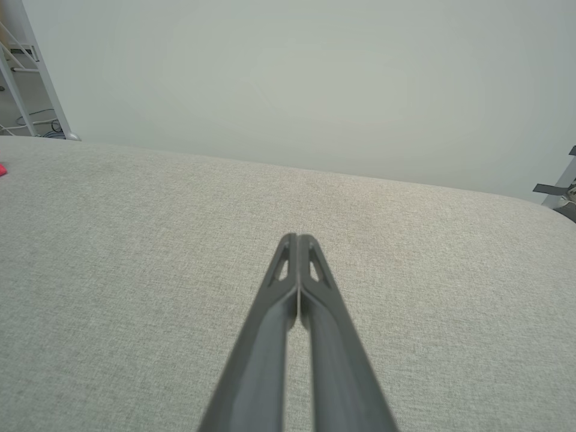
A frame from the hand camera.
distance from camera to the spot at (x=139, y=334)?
Around 22.2 cm.
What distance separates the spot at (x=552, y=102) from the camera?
It's about 50.8 cm away.
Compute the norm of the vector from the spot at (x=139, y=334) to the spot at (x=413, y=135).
approx 58.3 cm
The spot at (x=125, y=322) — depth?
It's about 22.9 cm away.
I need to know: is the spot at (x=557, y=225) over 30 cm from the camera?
yes
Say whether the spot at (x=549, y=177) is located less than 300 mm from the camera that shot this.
no
